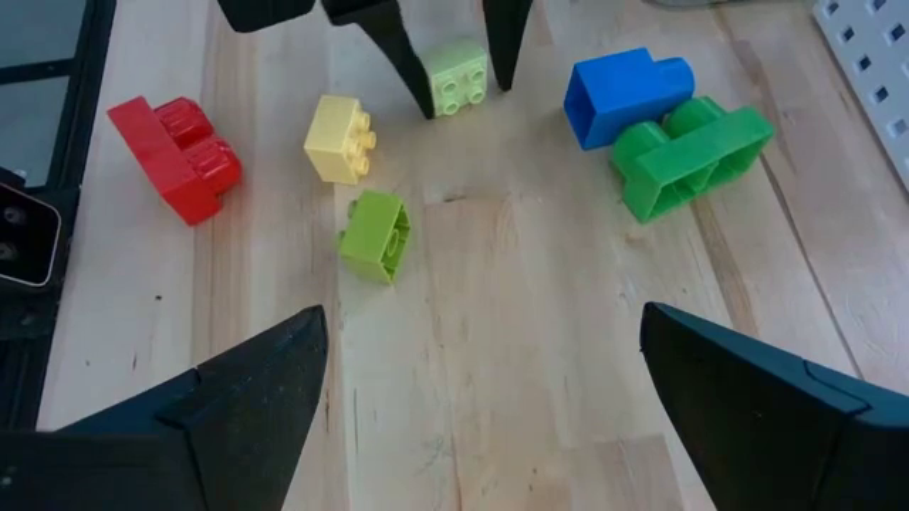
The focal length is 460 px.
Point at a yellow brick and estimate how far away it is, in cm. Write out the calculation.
Position in the image: (338, 136)
Edges: (330, 181), (351, 98)
Apparent size = √((351 − 330)² + (181 − 98)²) = 86 px
Actual size ≈ 4.2 cm
Depth = focal length × actual size / apparent size = 460 × 4.2 / 86 = 22.5 cm
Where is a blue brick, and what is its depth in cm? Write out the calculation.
Position in the image: (627, 90)
Edges: (612, 56), (641, 120)
Apparent size = √((641 − 612)² + (120 − 56)²) = 70 px
Actual size ≈ 3.5 cm
Depth = focal length × actual size / apparent size = 460 × 3.5 / 70 = 23.0 cm
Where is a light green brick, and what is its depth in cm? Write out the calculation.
Position in the image: (456, 63)
Edges: (451, 43), (465, 103)
Apparent size = √((465 − 451)² + (103 − 43)²) = 62 px
Actual size ≈ 3.2 cm
Depth = focal length × actual size / apparent size = 460 × 3.2 / 62 = 23.7 cm
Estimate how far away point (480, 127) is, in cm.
25.4
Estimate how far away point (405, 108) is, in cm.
26.1
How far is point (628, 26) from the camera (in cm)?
27.4
